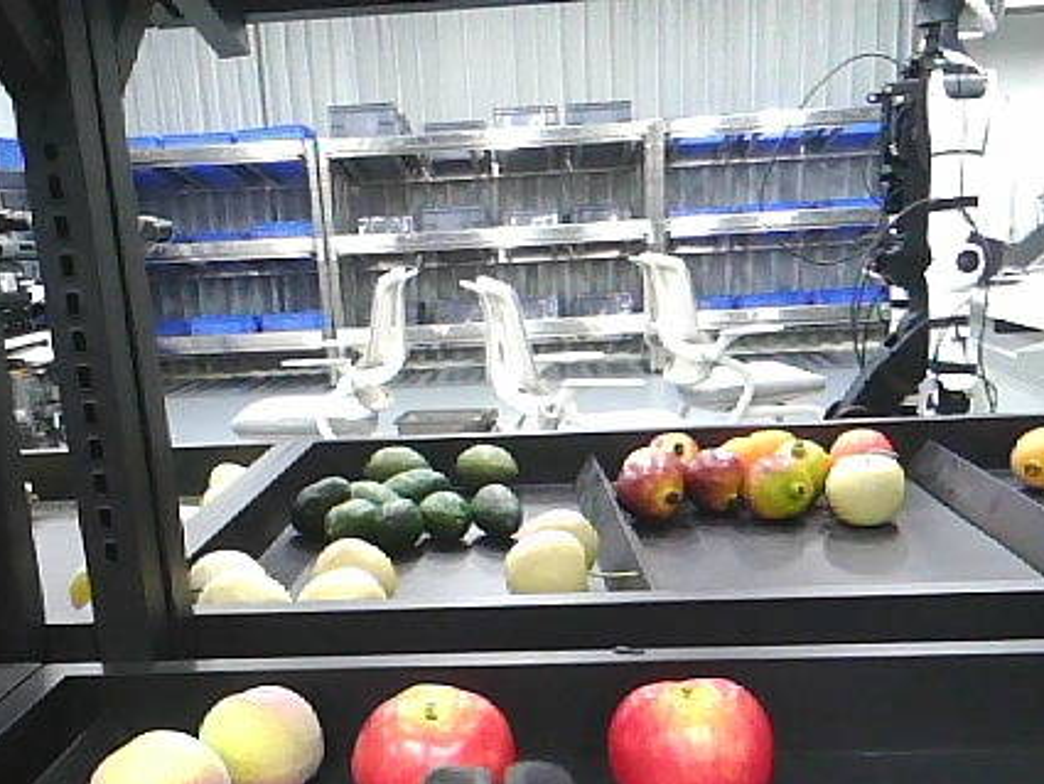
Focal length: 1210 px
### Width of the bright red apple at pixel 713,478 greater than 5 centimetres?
yes

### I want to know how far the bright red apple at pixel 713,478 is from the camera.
Estimated at 1.399 metres.

